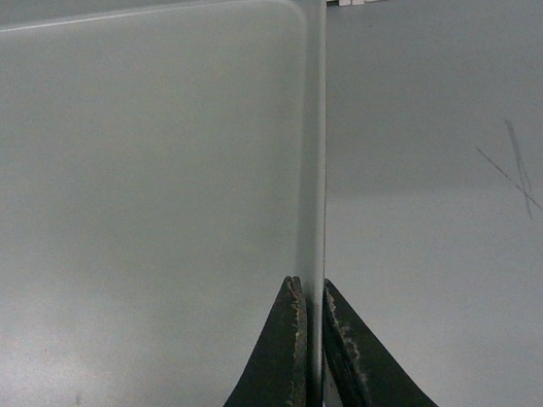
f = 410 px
Query: Depth to pixel (213, 228), please. Measure in inches.
Result: 4.8in
Query: Which of these two is further from the camera: pixel (46, 65), pixel (174, 294)?
Result: pixel (46, 65)
Query: Say the depth of pixel (169, 55). Measure in inches.
Result: 6.5in
Query: Tell me the distance between the camera and pixel (149, 257). Measure in inches.
Result: 4.7in
Query: How far away from the viewer does pixel (275, 240) sit (inches)?
Result: 4.6in
Query: What's the depth to pixel (237, 296) (inches)?
Result: 4.4in
